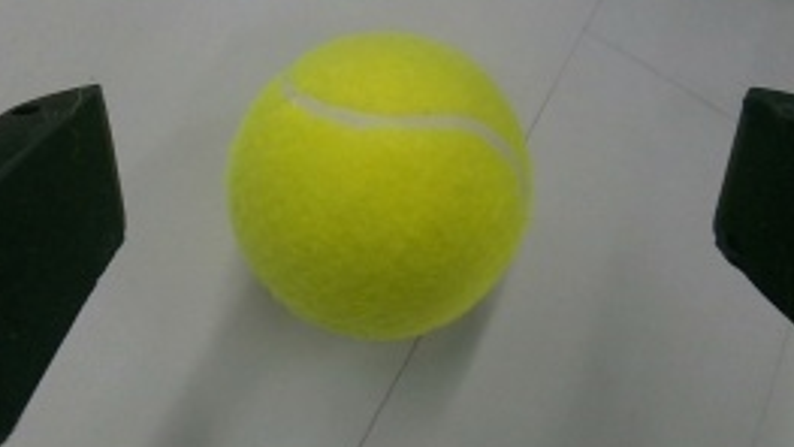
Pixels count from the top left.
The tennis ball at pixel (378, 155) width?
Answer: 0.061 m.
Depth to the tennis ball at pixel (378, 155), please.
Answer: 0.115 m.
